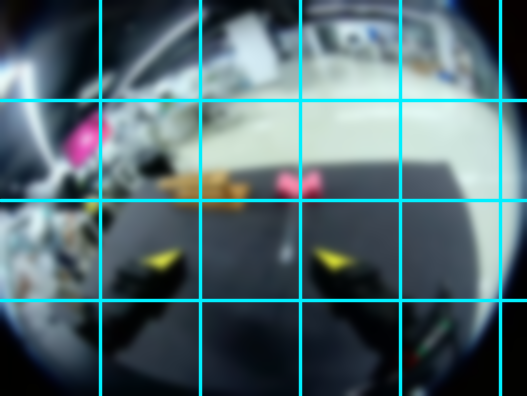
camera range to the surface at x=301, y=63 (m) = 2.7
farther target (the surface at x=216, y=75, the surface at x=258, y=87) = surface at x=258, y=87
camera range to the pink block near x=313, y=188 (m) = 0.3
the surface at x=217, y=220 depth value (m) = 0.4
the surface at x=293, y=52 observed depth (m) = 3.8
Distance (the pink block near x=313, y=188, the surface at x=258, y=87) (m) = 5.4
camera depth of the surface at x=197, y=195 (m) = 0.4
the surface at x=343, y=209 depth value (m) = 0.3
